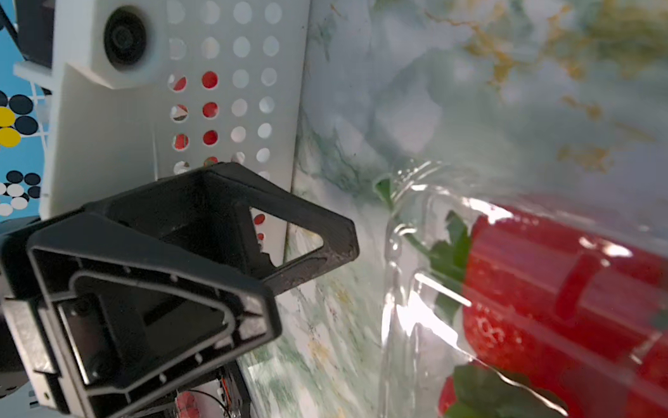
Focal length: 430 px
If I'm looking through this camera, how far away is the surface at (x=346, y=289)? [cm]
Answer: Roughly 22.9 cm.
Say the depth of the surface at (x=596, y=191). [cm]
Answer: Roughly 10.8 cm.
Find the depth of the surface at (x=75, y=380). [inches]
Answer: Roughly 5.3 in.
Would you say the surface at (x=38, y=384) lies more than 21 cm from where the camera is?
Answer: No.
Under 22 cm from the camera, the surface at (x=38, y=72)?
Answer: Yes.
